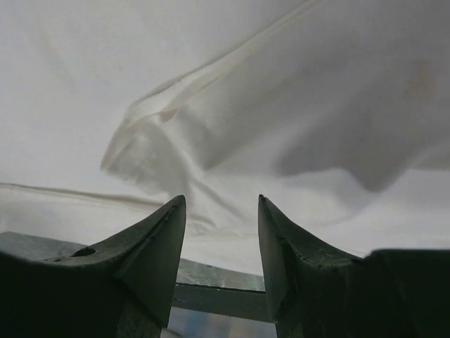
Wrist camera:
Question: Relative to my gripper, is the cloth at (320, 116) on the left or the right?
Answer: Should be right.

Question: How far ahead along the tool axis is the cloth from the TCP?
Answer: Around 0.5 in forward.

